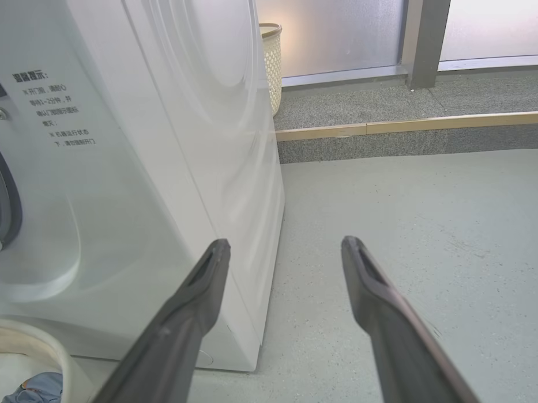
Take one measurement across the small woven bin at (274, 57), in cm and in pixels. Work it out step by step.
Actual size ≈ 20.7 cm
Edges: (270, 23), (280, 96)
Size in pixels = √((280 − 270)² + (96 − 23)²) = 74 px
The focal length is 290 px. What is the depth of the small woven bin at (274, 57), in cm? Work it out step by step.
Distance from the camera = focal length × actual size ÷ size in pixels = 290 × 20.7 ÷ 74 = 81.1 cm
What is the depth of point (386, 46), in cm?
102.9
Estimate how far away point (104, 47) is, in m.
0.155
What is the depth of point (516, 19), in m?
0.921
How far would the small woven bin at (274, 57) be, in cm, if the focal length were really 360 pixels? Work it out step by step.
Distance from the camera = focal length × actual size ÷ size in pixels = 360 × 20.7 ÷ 74 = 100.7 cm
